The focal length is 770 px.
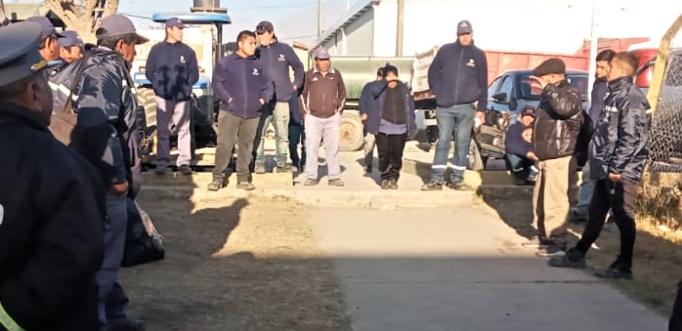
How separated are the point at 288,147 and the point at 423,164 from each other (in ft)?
8.49

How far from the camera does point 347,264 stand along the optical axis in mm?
6819

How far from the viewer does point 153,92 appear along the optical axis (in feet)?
34.9

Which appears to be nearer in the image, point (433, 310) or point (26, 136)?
point (26, 136)

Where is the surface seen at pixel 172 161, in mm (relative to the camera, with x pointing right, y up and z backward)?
(-2408, 55, -10873)

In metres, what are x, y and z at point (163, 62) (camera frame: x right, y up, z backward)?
(-2.20, 1.27, -9.40)

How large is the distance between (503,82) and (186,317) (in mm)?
8514

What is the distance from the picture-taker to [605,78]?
329 inches

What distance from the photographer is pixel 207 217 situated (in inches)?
342

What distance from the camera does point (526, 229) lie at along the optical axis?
27.8 feet

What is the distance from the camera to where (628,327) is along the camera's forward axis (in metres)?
5.21

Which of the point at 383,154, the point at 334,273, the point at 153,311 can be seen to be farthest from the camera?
the point at 383,154

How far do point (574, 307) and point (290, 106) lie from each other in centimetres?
584

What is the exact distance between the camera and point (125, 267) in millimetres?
6397

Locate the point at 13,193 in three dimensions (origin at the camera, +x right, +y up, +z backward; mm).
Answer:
(-856, -74, -1972)

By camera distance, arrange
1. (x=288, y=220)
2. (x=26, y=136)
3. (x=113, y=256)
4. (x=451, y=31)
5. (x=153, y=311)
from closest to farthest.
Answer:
(x=26, y=136)
(x=113, y=256)
(x=153, y=311)
(x=288, y=220)
(x=451, y=31)

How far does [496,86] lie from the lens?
1286cm

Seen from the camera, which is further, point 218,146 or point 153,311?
point 218,146

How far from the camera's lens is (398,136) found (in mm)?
10006

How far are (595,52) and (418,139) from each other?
9575 millimetres

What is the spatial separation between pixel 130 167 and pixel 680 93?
25.8ft

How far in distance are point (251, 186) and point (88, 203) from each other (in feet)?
25.2

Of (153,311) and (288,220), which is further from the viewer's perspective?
(288,220)
